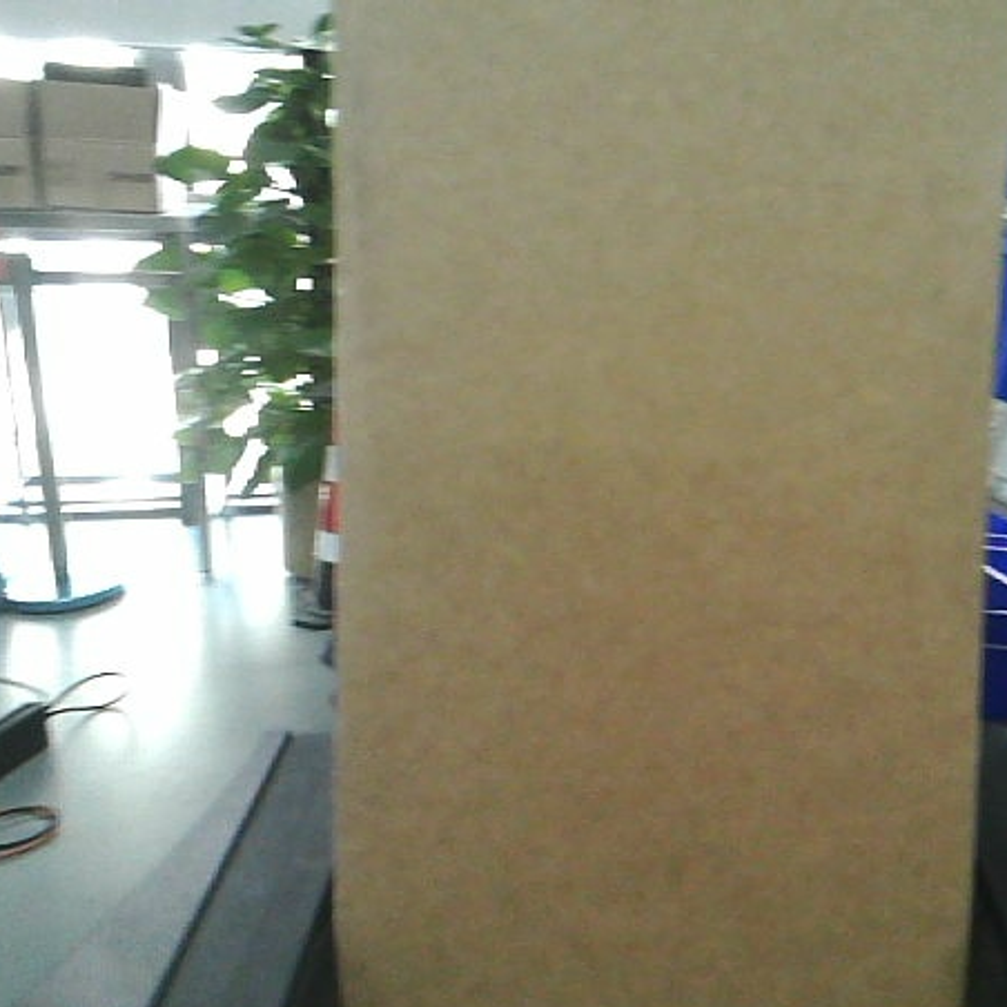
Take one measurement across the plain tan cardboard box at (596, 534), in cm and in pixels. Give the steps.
True span ≈ 5.3 cm
Endpoints: (346, 534), (981, 534)
Span in pixels = 981 - 346 = 635 px
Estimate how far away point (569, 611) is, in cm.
8.3
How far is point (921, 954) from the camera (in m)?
0.084
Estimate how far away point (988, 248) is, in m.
0.090
